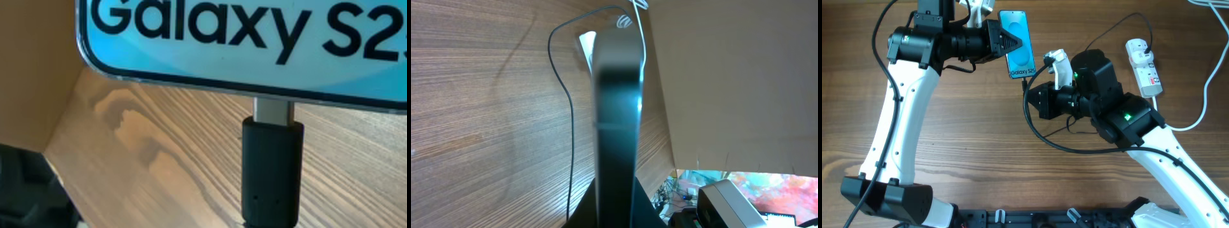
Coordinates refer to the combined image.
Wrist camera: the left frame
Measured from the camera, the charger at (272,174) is 3.5 inches away.
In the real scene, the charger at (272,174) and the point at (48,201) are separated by 80.1 inches, point to point.
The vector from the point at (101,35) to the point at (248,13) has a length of 1.0 inches.
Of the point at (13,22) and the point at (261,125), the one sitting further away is the point at (13,22).
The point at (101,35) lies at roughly 3.0 inches from the camera.
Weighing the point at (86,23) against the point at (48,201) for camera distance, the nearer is the point at (86,23).
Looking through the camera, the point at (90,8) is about 3.0 inches away.
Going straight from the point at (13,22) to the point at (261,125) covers 31.2 inches.
